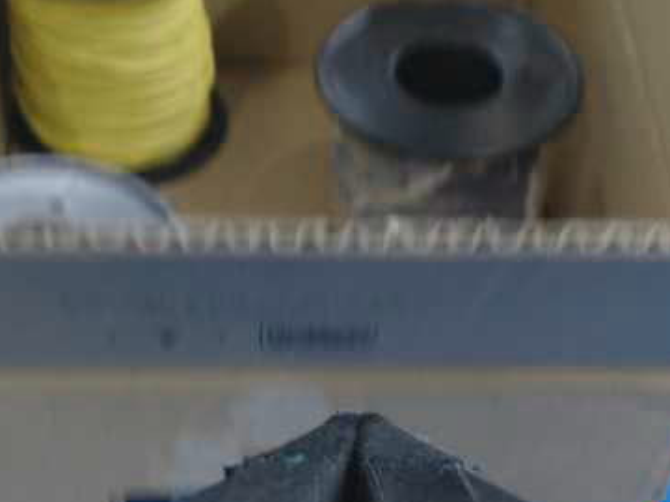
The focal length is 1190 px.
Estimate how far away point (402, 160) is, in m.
0.343
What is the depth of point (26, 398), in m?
0.261
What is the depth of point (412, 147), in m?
0.337
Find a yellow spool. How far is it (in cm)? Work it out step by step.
Location: (114, 71)
Endpoints: (15, 80), (215, 65)
Apparent size = √((215 − 15)² + (80 − 65)²) = 201 px
Physical size ≈ 7.2 cm
Depth = focal length × physical size ÷ apparent size = 1190 × 7.2 ÷ 201 = 42.6 cm
